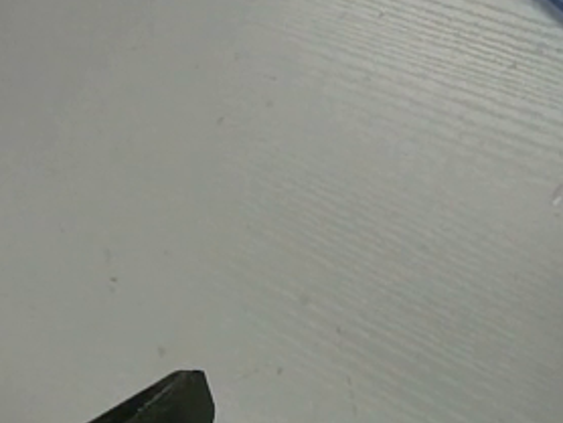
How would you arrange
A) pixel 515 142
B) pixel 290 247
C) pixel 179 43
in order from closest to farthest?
pixel 515 142, pixel 290 247, pixel 179 43

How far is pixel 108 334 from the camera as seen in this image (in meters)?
0.311

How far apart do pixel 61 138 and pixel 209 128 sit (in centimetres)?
6.8

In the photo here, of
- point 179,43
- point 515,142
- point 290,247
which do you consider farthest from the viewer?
point 179,43

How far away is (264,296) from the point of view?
0.286 m

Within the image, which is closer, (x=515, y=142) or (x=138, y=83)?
(x=515, y=142)

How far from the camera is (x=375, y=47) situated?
28.6 cm

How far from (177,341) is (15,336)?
74 mm

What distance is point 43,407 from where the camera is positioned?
31.8 centimetres

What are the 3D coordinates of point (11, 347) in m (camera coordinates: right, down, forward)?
(-0.106, 0.054, 0.330)

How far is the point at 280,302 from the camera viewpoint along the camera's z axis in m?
0.283

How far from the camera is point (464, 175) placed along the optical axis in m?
0.263

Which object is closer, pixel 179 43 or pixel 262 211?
pixel 262 211

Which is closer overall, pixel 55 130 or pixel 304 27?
pixel 304 27

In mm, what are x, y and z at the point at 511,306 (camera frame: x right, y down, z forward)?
(73, 30, 248)

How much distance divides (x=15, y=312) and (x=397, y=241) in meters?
0.161

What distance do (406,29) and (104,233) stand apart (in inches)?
5.46

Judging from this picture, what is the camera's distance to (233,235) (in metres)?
0.296

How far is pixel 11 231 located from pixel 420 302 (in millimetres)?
175

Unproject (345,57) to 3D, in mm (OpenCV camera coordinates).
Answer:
(23, -55, 290)

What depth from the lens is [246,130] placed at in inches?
11.89

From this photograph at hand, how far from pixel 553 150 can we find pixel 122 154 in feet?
0.542

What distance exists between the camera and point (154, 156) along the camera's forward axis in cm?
31.7
